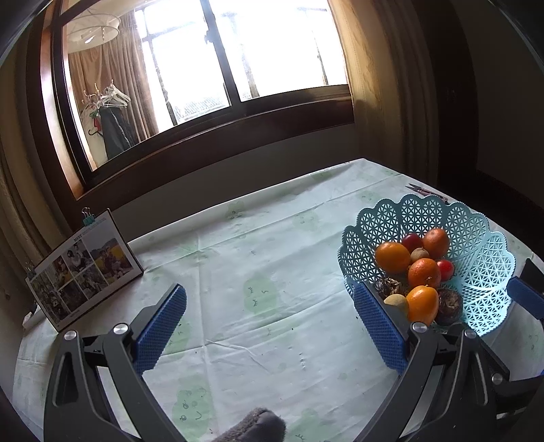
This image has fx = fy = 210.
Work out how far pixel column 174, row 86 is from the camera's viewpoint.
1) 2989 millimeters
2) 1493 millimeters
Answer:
2) 1493 millimeters
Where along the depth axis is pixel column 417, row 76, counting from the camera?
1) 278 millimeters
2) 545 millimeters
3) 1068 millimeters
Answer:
2) 545 millimeters
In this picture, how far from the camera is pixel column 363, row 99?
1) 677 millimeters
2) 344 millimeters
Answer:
1) 677 millimeters
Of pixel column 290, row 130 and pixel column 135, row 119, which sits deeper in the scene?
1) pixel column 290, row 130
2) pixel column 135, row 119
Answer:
2) pixel column 135, row 119
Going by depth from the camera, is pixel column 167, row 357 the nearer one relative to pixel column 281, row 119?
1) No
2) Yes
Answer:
2) Yes
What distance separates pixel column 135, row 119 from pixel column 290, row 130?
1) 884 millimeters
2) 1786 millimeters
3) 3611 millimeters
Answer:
2) 1786 millimeters
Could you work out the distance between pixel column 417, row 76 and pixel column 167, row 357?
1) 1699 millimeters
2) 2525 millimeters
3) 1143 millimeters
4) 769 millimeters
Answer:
3) 1143 millimeters
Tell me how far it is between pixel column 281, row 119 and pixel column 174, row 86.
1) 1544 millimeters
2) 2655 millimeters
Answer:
1) 1544 millimeters
